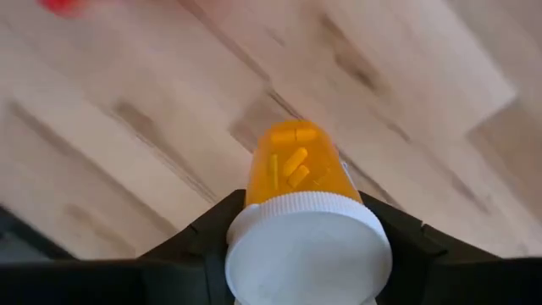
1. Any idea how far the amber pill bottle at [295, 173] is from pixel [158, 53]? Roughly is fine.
12 cm
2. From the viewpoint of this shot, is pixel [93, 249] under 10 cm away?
no
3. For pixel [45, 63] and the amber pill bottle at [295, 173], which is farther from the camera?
pixel [45, 63]
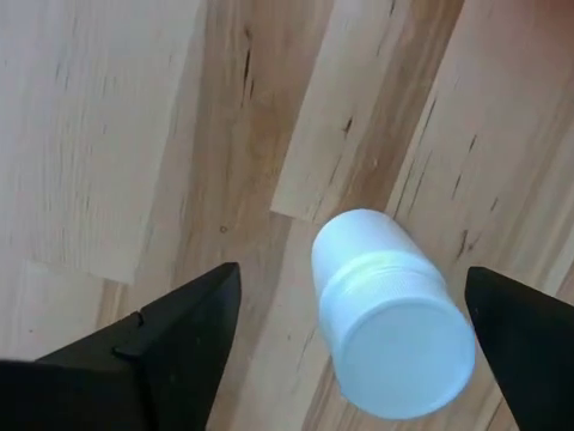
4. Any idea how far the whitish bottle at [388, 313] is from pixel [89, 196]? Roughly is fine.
12 cm
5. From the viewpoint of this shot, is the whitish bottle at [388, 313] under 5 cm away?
no
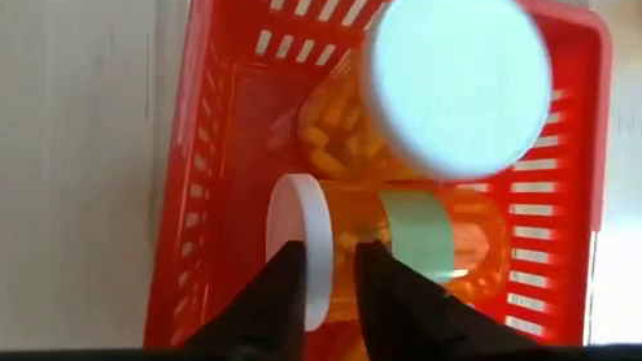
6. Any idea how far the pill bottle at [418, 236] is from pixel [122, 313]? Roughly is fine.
9 cm
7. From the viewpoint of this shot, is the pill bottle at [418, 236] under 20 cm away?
yes
